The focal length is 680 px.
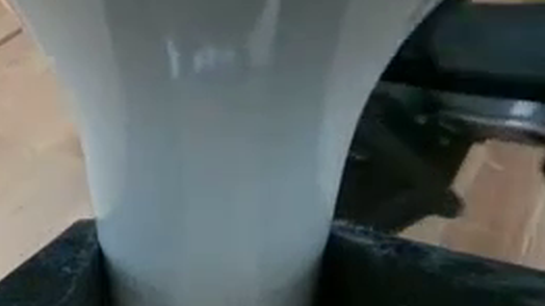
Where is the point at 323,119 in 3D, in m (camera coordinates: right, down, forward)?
(0.005, -0.004, 0.078)

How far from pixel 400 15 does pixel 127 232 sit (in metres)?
0.04

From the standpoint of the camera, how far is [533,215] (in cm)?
24.8

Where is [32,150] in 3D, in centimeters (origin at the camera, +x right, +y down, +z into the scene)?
(-9.5, -0.1, 25.5)

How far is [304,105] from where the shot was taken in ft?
0.24

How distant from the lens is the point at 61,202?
0.23 meters

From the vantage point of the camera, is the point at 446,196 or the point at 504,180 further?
the point at 504,180

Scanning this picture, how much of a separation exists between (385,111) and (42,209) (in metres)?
0.13

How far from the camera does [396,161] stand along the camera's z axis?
0.17 m

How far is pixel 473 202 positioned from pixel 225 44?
20.0 centimetres

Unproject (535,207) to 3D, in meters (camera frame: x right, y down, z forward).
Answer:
(0.086, 0.018, 0.251)

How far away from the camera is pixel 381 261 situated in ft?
0.29

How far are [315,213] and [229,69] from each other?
2.8 centimetres

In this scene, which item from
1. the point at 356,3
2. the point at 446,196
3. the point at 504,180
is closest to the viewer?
the point at 356,3

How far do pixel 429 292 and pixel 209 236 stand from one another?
0.03 metres

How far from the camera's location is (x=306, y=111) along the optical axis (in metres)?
0.07

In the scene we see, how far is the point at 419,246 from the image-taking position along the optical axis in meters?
0.10

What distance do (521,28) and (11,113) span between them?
202 millimetres

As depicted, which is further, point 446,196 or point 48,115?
point 48,115

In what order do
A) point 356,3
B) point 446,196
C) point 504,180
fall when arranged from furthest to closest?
point 504,180
point 446,196
point 356,3

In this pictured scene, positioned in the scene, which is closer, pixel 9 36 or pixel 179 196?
pixel 179 196

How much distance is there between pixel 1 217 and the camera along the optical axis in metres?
0.22

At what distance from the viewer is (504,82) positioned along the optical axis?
15.7cm
